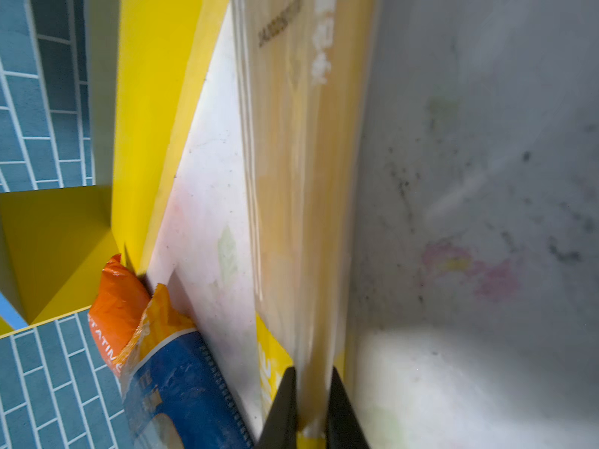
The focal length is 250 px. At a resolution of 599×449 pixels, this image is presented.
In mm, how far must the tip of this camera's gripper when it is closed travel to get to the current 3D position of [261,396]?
128

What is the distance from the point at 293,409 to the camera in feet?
0.227

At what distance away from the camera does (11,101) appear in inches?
16.39

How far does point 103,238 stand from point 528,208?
0.536 m

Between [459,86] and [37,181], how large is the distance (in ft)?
2.525

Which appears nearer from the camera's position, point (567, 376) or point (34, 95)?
point (567, 376)

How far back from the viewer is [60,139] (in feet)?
1.644

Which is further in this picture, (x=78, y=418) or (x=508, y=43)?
(x=78, y=418)

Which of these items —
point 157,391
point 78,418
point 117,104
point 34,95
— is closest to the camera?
point 157,391

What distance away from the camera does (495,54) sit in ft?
0.215

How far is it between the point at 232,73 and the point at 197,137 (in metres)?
0.060

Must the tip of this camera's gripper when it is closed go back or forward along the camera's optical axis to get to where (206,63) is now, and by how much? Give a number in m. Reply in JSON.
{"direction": "forward", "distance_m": 0.068}

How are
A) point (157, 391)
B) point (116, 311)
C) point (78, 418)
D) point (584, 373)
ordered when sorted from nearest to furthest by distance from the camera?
point (584, 373) → point (157, 391) → point (116, 311) → point (78, 418)

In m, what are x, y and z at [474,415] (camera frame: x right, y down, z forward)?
(0.061, 0.063, 0.084)

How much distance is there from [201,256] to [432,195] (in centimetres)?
19.8

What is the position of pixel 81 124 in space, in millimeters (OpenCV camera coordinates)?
(-406, -174, 495)

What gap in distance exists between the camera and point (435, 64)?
0.075 metres

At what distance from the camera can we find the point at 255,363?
191 millimetres

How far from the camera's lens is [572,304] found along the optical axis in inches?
2.45

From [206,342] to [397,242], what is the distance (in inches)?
9.42

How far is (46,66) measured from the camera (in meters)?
0.397

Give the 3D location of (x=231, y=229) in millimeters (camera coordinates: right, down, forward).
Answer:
(-48, 4, 180)

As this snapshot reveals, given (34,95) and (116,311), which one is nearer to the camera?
(116,311)

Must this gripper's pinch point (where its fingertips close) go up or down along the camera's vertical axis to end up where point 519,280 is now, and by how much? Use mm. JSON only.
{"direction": "up", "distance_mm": 39}

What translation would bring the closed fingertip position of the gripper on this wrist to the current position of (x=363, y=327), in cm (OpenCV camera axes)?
(2.7, -1.0, 1.9)

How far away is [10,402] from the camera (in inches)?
23.48

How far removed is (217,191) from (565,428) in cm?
19.3
